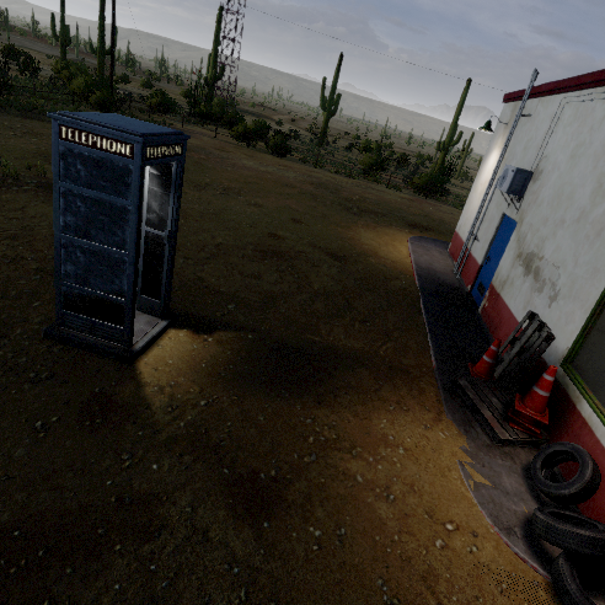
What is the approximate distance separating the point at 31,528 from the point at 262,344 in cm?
333

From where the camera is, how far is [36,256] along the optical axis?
6.83 metres

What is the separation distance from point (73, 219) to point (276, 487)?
11.7 ft

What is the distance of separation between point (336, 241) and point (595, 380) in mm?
7553

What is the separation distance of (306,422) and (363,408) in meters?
0.83

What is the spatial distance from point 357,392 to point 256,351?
157 cm

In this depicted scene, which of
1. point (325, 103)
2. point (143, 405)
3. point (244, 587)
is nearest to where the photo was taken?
point (244, 587)

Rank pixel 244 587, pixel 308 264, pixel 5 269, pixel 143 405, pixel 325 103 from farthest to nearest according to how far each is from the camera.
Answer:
pixel 325 103
pixel 308 264
pixel 5 269
pixel 143 405
pixel 244 587

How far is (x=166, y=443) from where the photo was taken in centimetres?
414

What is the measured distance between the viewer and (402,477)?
4394 mm

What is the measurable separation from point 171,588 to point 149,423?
62.8 inches

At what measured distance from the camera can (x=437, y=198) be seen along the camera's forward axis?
995 inches

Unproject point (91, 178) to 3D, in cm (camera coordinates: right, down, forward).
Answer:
(-222, -132, 416)

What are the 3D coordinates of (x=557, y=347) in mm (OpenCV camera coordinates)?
(3706, 641, 5618)

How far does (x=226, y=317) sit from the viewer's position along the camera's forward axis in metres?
6.43

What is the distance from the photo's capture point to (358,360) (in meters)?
6.11

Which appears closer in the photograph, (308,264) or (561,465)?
(561,465)

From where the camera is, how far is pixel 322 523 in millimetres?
3757

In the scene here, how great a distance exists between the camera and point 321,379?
5.58 meters

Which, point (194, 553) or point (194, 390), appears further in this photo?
point (194, 390)

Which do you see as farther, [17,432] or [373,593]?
[17,432]

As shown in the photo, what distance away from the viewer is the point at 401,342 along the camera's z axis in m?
7.05

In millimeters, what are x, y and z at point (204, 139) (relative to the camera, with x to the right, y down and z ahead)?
(-6292, -10581, 24999)
